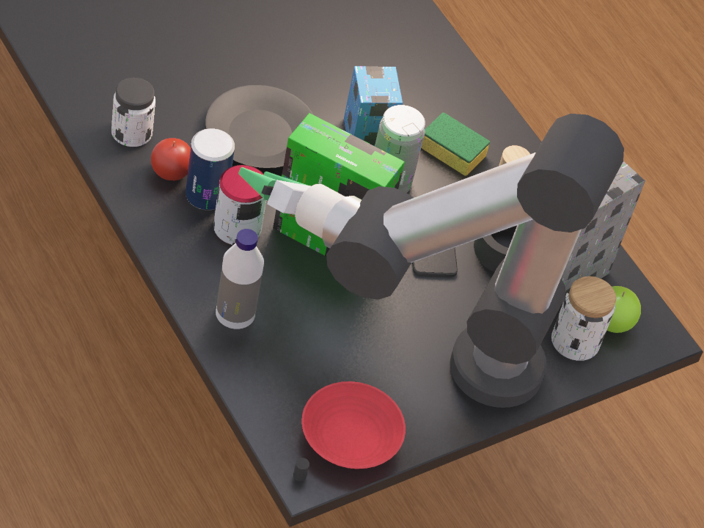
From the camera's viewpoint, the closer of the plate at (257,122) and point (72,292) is the plate at (257,122).
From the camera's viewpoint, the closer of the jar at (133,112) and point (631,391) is the jar at (133,112).
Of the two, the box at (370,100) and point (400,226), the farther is the box at (370,100).
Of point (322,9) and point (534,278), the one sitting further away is point (322,9).
